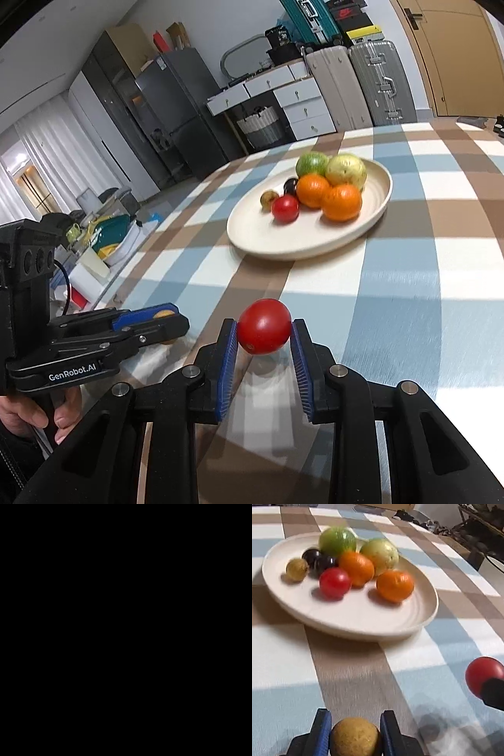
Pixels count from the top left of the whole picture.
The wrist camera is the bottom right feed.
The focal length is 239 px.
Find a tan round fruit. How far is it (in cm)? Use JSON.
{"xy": [355, 745], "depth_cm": 10.5}
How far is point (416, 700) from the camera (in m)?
0.206
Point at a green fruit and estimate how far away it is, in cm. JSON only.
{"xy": [338, 540], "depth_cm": 28.7}
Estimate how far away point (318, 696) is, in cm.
18.6
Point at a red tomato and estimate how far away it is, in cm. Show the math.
Pixel: (335, 583)
Opposite edges: (323, 596), (345, 571)
Size in the image = sqrt((345 - 323)^2 + (596 - 571)^2) = 33 px
Physical size: about 3.7 cm
Distance = focal length * physical size / size in the image = 239 * 3.7 / 33 = 26.8 cm
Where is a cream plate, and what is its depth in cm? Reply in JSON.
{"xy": [362, 621], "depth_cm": 25.1}
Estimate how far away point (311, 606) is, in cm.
24.6
